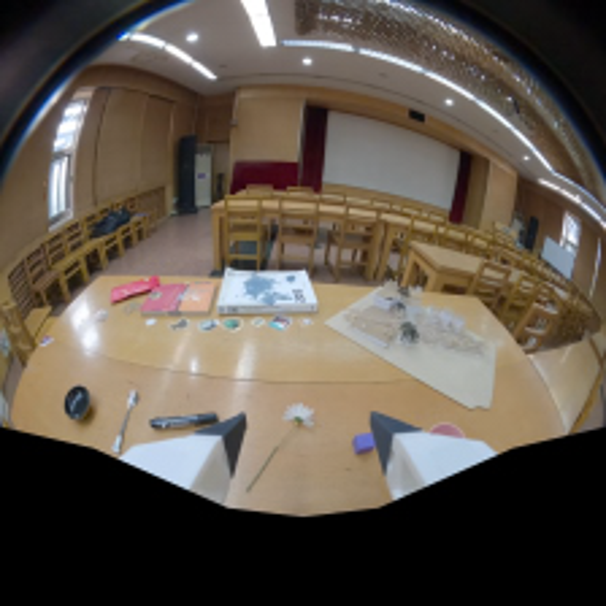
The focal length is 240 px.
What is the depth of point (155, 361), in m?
0.462
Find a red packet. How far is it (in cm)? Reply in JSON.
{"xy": [139, 288], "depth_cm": 69.0}
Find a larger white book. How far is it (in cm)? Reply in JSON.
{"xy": [242, 290], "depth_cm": 69.5}
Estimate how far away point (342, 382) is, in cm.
48.1
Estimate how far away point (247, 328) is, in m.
0.601
